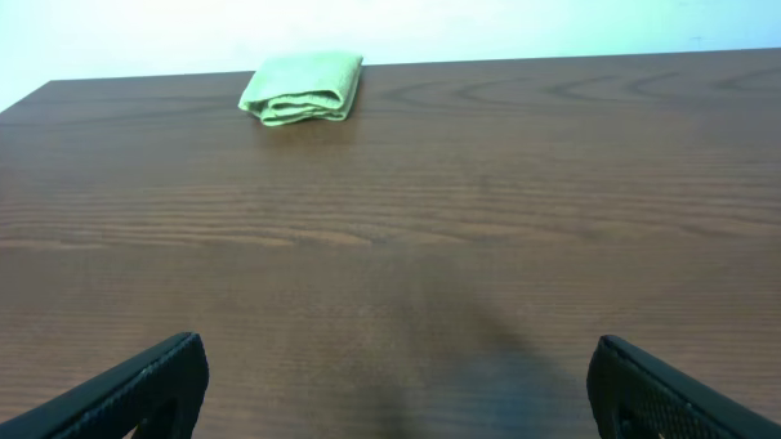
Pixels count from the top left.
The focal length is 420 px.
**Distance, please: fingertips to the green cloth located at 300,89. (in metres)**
I estimate 0.404 metres.

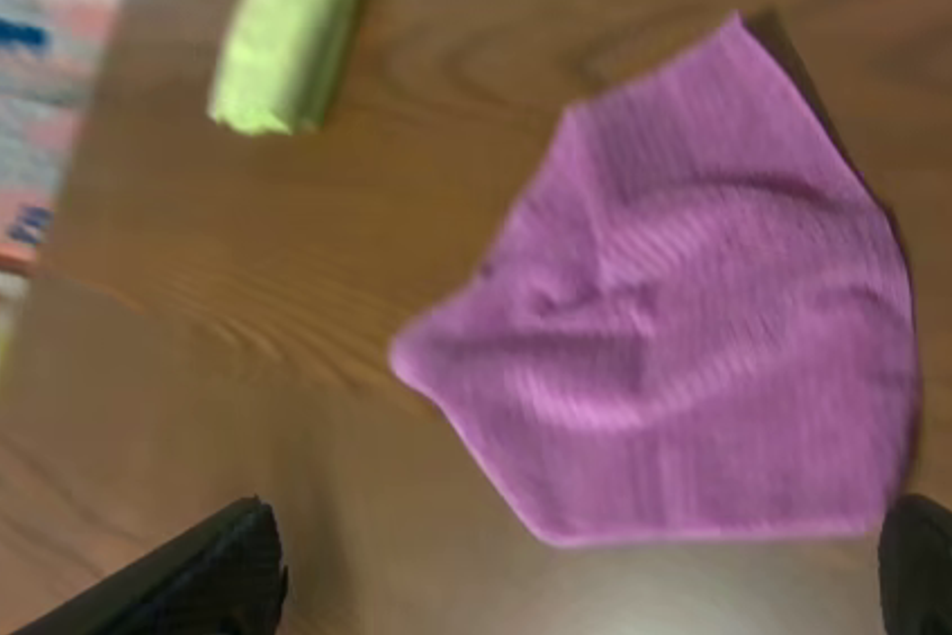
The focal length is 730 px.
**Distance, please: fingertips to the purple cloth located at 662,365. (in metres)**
I estimate 0.309 metres.

